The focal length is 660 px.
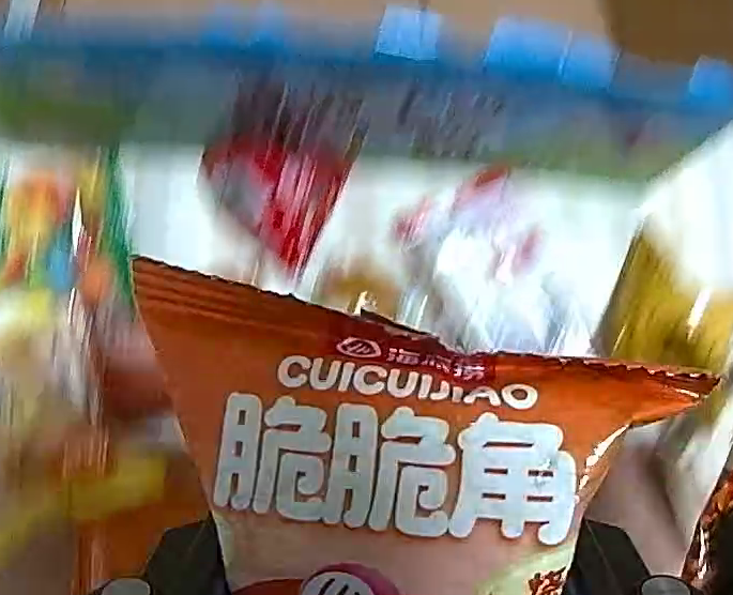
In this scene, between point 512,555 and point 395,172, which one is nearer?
point 512,555

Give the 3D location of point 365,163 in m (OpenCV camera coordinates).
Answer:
(-0.001, -0.068, 0.329)

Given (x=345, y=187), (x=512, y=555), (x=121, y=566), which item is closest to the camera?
(x=512, y=555)

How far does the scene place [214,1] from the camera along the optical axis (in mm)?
350

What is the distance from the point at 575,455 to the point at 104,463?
202 mm

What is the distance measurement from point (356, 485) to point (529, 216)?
292 millimetres

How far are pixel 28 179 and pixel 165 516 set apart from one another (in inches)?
7.05

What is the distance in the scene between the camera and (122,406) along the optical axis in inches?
9.39

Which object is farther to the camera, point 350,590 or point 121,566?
point 121,566

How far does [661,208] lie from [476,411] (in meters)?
0.339

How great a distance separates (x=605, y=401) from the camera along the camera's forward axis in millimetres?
86

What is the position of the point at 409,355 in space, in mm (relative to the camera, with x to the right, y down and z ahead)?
(6, 8, 86)

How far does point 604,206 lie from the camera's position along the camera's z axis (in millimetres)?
361

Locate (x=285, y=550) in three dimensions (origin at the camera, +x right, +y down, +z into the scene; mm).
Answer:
(-11, 33, 81)

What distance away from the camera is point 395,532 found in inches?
3.13

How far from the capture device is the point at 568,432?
83 millimetres

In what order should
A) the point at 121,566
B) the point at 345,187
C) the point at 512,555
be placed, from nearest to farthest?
1. the point at 512,555
2. the point at 121,566
3. the point at 345,187

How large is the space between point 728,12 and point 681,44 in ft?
0.137

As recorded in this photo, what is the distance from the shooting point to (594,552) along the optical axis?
0.087 meters

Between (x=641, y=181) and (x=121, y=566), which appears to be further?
(x=641, y=181)

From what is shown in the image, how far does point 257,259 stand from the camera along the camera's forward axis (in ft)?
1.026

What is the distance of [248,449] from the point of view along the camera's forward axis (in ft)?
0.275
